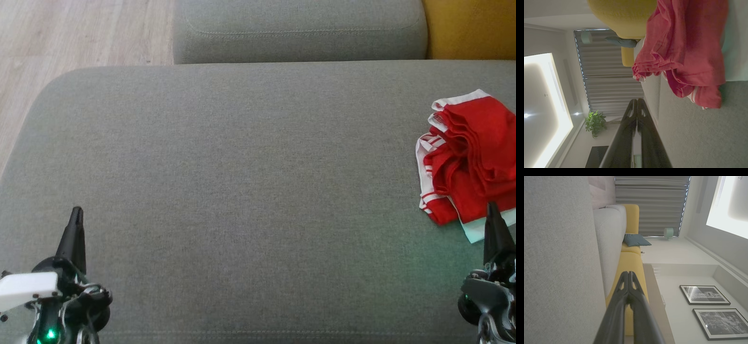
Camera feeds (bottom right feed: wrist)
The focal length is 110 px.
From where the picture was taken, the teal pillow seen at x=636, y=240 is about 2.037 m away.
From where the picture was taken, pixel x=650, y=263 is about 2.162 m away.
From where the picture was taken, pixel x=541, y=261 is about 0.153 m away.
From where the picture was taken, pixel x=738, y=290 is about 1.798 m away.
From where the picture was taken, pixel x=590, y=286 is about 0.336 m away.
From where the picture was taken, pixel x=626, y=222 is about 2.390 m away.
